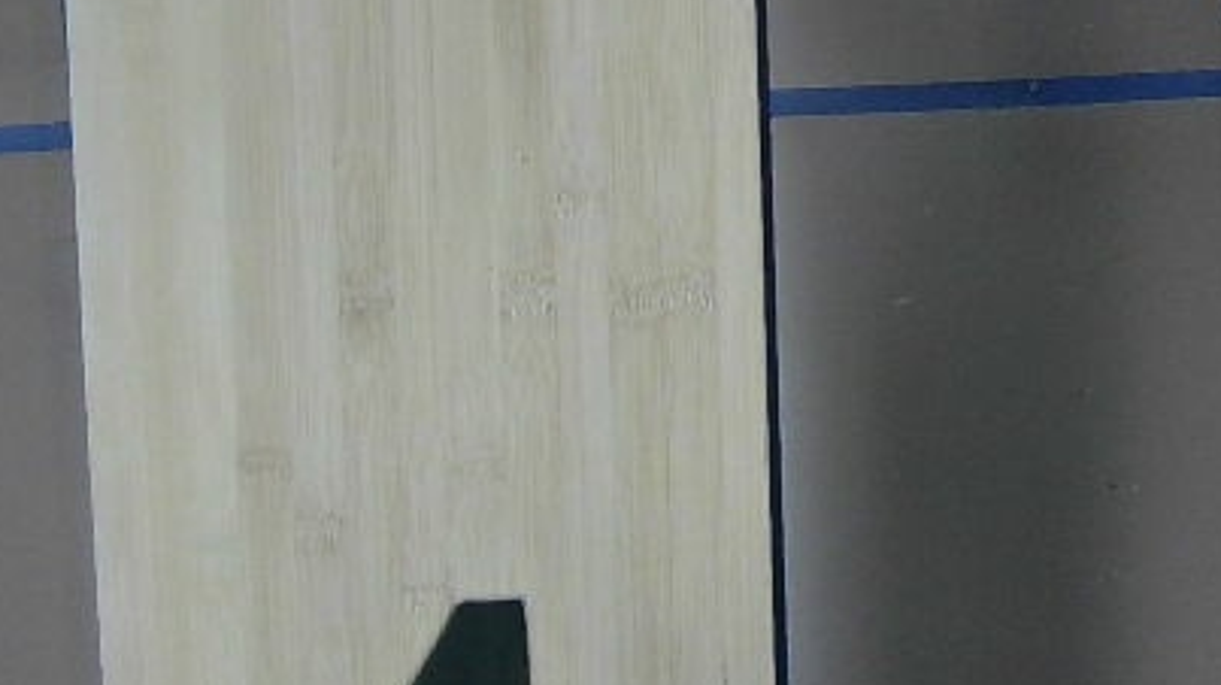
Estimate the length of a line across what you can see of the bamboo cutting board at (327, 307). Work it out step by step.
True size ≈ 24.0 cm
Opposite edges: (85, 315), (763, 295)
Size in the image = √((763 - 85)² + (315 - 295)²) = 678 px
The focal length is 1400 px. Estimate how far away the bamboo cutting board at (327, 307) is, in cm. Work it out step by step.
Distance from the camera = focal length · true size / size in the image = 1400 · 24.0 / 678 = 49.6 cm
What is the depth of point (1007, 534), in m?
0.516
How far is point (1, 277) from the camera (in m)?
0.506
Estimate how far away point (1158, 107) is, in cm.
50.7
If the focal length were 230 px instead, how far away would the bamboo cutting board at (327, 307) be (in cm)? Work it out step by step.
Distance from the camera = focal length · true size / size in the image = 230 · 24.0 / 678 = 8.1 cm
